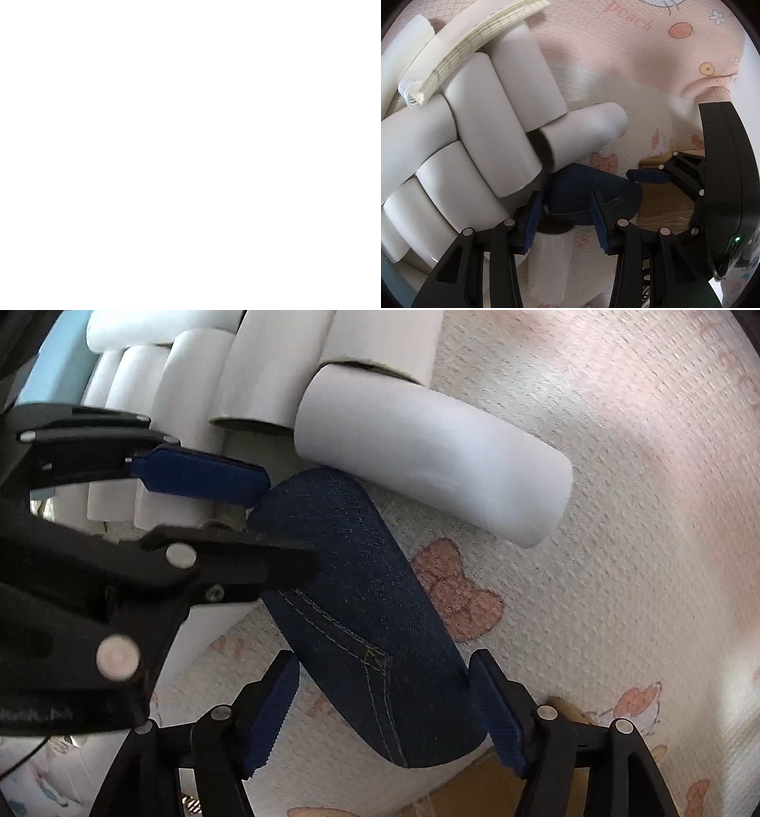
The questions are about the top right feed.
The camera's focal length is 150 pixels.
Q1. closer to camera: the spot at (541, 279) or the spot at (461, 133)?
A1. the spot at (461, 133)

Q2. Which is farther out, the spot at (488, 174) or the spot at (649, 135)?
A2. the spot at (649, 135)

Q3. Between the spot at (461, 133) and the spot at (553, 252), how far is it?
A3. 0.127m

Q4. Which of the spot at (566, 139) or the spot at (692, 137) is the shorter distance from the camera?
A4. the spot at (566, 139)

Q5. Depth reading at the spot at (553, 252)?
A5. 0.118m

